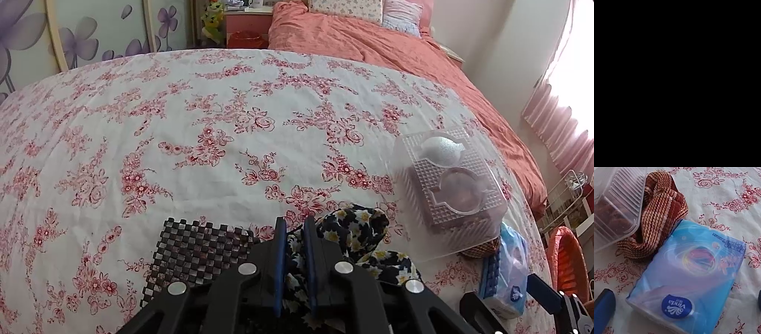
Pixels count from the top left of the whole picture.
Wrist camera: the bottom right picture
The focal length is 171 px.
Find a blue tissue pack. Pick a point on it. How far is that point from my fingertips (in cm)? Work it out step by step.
Where the fingertips would meet: pixel (689, 291), depth ≈ 12.9 cm
Blue tissue pack: pixel (689, 277), depth ≈ 9.9 cm
Forward = object depth − fingertip depth = 9.9 − 12.9 = -3.0 cm
Right of the fingertips ≈ 0.0 cm
Down from the fingertips ≈ -1.7 cm
Straight-line distance = √(forward² + right² + down²) = √((-3.0)² + 0.0² + (-1.7)²) = 3.4 cm
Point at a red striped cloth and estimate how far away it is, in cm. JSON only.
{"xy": [658, 219], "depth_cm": 11.9}
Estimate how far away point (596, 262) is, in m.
0.13
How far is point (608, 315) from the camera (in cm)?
9.6
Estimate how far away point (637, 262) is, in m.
0.13
